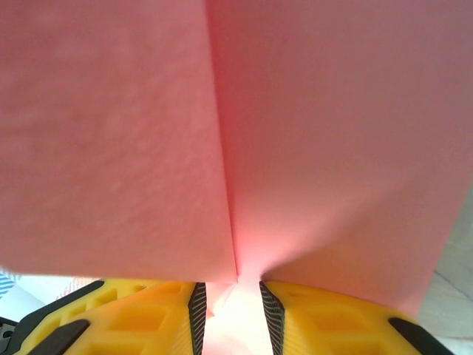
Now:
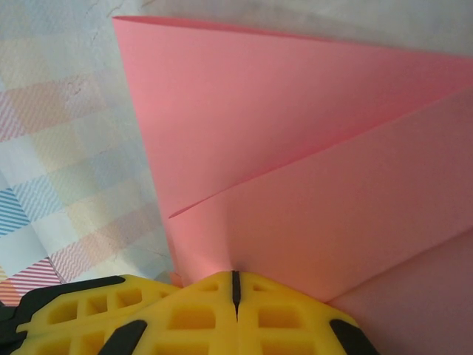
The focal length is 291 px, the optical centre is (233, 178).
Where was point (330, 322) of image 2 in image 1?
on the gripper
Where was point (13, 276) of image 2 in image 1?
hidden
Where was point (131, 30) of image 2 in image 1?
out of view
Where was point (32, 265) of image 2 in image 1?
hidden
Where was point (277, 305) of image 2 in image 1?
moved
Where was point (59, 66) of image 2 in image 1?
out of view
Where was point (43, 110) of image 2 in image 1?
out of view
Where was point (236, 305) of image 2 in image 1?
on the gripper
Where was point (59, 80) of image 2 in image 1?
out of view
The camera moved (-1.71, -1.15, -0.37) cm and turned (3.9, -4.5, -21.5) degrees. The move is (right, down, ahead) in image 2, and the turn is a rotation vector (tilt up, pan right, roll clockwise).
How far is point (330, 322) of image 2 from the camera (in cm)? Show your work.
Same point in image 1: it moves with the camera, so can't triangulate
Depth by eye: about 6.2 cm
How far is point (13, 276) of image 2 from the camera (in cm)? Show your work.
Same point in image 1: hidden, so can't triangulate
Depth by eye: about 57.3 cm
